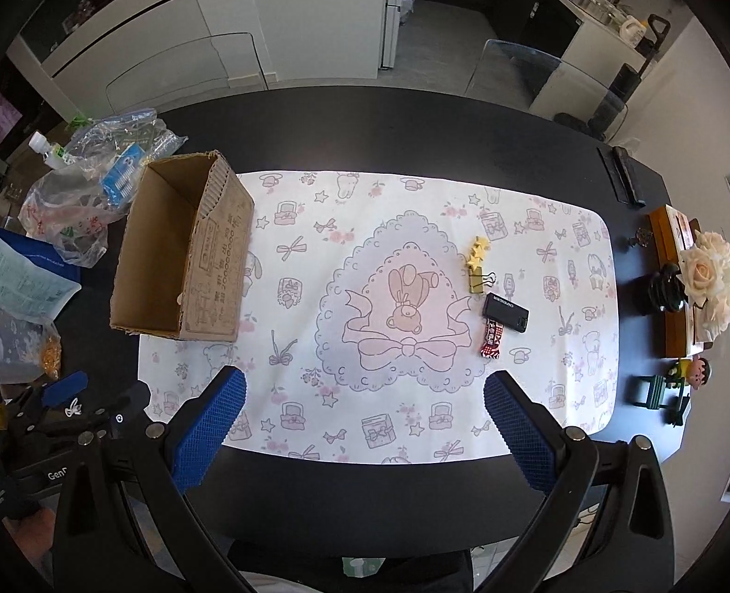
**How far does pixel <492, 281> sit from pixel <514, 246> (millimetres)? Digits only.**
70

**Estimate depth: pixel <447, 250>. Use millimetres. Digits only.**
372

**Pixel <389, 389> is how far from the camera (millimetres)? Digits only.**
342

